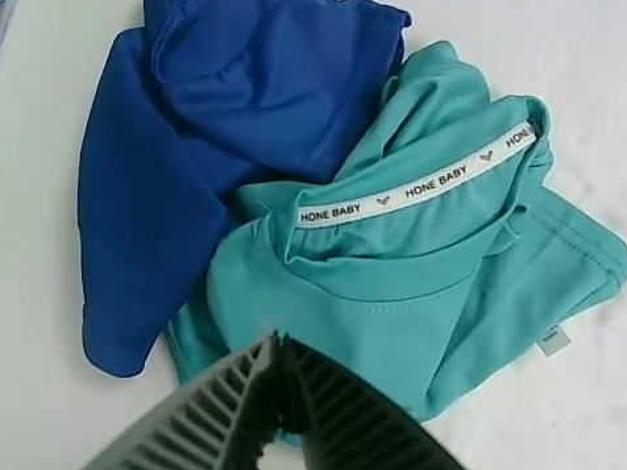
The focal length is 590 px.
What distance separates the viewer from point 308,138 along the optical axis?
29.7cm

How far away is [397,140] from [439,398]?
0.403 feet

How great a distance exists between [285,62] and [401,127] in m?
0.076

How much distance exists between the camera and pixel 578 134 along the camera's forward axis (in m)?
0.297

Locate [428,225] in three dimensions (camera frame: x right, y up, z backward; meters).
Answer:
(0.050, 0.004, -0.258)

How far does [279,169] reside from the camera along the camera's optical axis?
29.0cm

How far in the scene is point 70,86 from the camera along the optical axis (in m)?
0.382

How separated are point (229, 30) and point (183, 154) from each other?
0.072 metres

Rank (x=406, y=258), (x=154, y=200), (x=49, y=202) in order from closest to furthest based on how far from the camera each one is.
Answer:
(x=406, y=258) < (x=154, y=200) < (x=49, y=202)

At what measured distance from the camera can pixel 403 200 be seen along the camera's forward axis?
0.259m

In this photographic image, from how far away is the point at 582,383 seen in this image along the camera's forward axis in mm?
278

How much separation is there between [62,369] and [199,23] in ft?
0.696

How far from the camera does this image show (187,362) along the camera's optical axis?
1.045 ft

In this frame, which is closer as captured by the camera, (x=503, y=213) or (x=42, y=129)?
(x=503, y=213)

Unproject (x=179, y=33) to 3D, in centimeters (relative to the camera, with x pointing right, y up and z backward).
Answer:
(-6.9, 10.3, -30.8)

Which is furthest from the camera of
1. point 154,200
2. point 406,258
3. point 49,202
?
point 49,202

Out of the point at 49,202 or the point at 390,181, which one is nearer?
the point at 390,181

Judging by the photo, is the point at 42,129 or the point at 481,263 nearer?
the point at 481,263

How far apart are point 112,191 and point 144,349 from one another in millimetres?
83

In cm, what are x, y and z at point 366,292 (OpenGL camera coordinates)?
(2.3, -2.5, -26.0)

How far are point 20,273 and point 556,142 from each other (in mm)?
318

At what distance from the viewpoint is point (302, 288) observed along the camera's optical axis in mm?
270

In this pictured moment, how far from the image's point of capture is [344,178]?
0.267 meters
